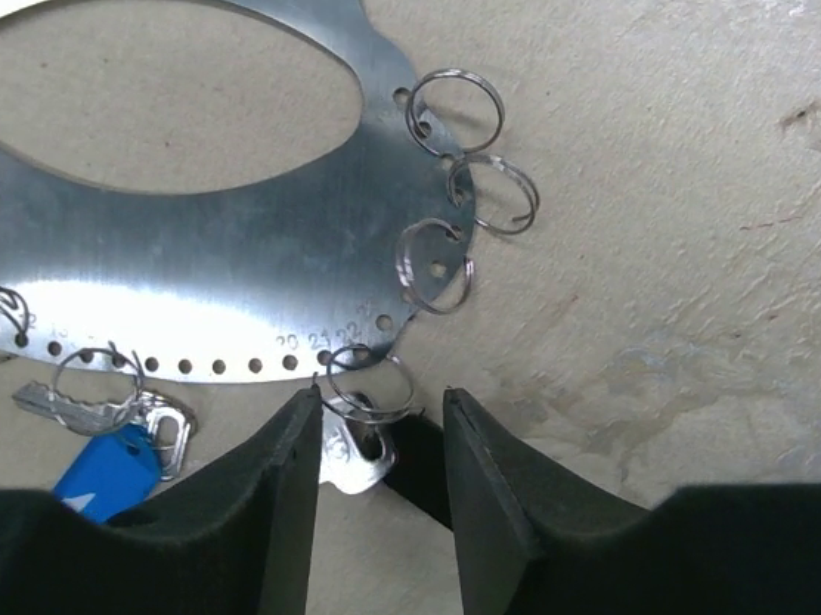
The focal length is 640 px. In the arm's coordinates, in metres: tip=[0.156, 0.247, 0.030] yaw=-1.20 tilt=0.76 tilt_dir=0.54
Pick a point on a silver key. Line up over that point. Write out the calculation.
Silver key: at (358, 459)
Where the gripper would land: (395, 380)
Offset right in the image ≈ -0.011 m
Offset up in the image ≈ -0.022 m
Image right, in the arm's axes = (cos(yaw), sin(yaw)) = (cos(-1.20), sin(-1.20)) = (0.362, -0.932)
Image up, in the arm's axes = (-sin(yaw), cos(yaw)) = (0.932, 0.362)
Move = offset right * image right + offset up * image up = -0.011 * (0.362, -0.932) + (-0.022) * (0.932, 0.362) = (-0.024, 0.002) m
Target = tip + move = (0.156, 0.247) + (-0.024, 0.002) = (0.132, 0.249) m
Distance to move = sqrt((-0.024)^2 + 0.002^2) = 0.024 m
Already lined up (within 0.02 m)? 0.024 >= 0.02, so no
